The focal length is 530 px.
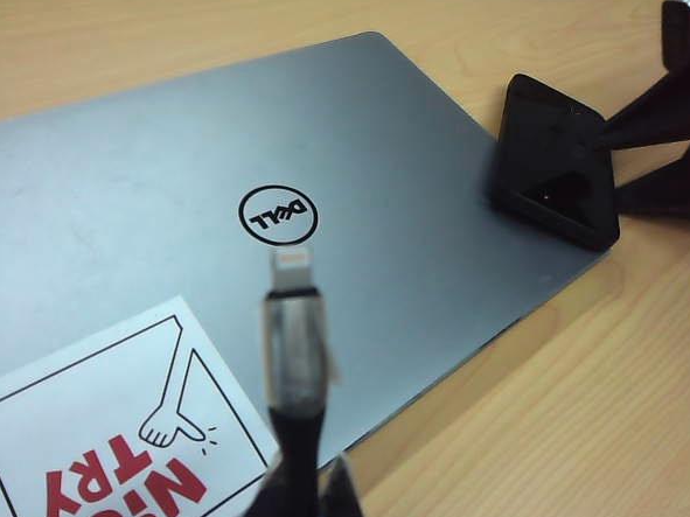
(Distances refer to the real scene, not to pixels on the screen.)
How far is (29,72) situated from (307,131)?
16.9 centimetres

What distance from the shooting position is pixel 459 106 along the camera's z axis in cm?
36.0

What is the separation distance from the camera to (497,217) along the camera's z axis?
0.30 meters

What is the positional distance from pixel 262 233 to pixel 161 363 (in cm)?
7.9

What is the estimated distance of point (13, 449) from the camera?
0.19 meters

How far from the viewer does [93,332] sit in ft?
0.71

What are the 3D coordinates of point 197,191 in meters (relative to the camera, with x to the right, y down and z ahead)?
(-0.074, -0.033, 0.270)

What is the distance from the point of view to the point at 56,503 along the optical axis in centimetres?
18.0

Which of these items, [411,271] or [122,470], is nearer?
[122,470]

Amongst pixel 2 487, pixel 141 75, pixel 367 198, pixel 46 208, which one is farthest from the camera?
pixel 141 75

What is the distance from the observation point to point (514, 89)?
38.4cm

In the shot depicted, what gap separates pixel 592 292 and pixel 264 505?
0.28 m

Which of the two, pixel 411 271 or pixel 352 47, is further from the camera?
pixel 352 47

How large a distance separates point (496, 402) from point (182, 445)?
14.6 cm

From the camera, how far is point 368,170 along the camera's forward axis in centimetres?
30.5

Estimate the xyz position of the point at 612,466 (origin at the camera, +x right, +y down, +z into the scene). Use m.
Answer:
(0.127, 0.099, 0.248)

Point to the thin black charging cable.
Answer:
[294, 357]

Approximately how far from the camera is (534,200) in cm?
29.7
